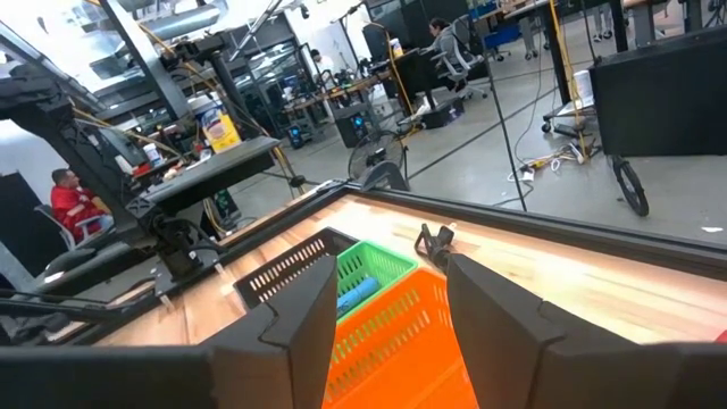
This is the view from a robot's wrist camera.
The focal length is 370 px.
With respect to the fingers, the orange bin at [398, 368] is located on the right.
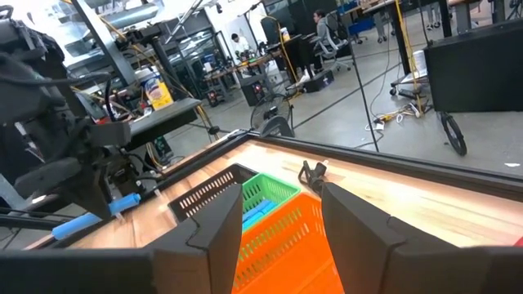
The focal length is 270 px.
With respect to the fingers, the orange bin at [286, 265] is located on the right.
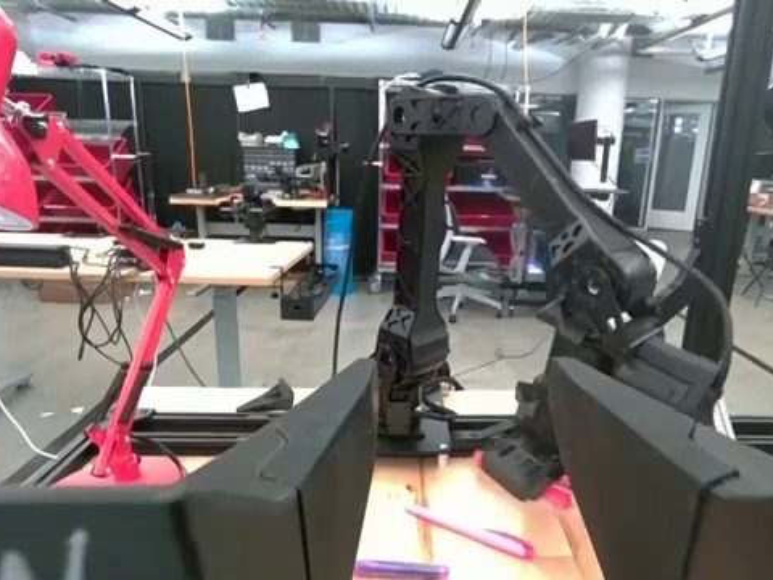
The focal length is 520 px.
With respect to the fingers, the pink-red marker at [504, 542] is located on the right.
